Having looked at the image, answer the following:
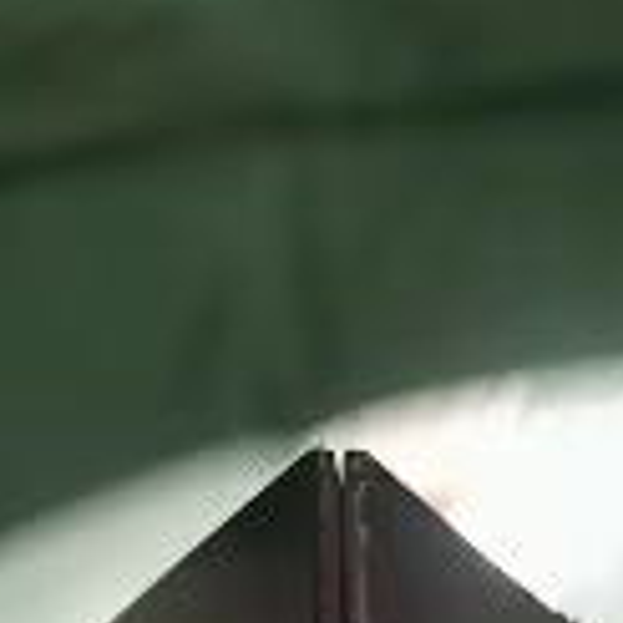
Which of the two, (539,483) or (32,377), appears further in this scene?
(539,483)

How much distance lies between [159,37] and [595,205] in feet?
0.457

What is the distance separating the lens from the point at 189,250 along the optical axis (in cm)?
29.3

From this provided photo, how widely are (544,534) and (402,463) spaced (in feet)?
0.198

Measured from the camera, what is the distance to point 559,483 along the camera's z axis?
36.5cm

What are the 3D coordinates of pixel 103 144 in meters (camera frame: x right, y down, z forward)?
(-0.047, -0.038, 0.280)

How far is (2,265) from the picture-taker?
0.267 metres

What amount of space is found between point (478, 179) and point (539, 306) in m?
0.044

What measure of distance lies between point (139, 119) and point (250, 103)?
3.1cm

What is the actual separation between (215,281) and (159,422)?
0.121 ft

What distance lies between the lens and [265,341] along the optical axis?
305 millimetres

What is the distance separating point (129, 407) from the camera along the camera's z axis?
284 mm

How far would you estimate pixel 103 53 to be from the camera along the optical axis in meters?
0.280

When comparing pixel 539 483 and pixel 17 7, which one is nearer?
pixel 17 7

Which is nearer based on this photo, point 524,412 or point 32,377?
point 32,377

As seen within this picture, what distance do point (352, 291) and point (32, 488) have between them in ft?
0.321

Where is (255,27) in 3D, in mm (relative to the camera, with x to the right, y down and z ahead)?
(-14, -70, 302)

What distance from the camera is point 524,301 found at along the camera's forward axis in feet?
1.153

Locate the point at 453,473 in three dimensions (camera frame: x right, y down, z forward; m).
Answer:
(0.040, 0.046, 0.340)

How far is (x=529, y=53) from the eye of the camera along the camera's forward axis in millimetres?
334

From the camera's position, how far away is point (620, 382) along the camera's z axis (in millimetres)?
379
